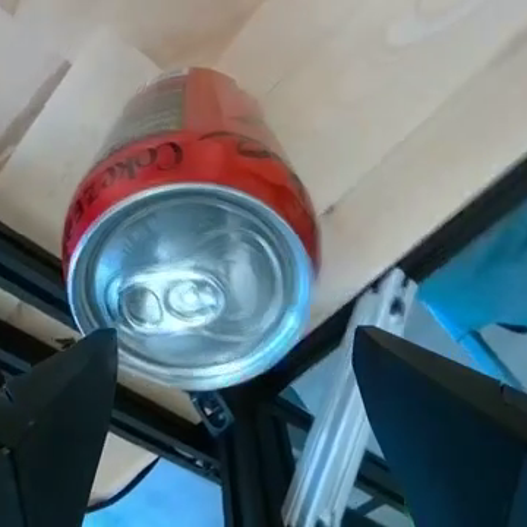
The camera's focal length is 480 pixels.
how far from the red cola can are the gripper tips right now 29 millimetres
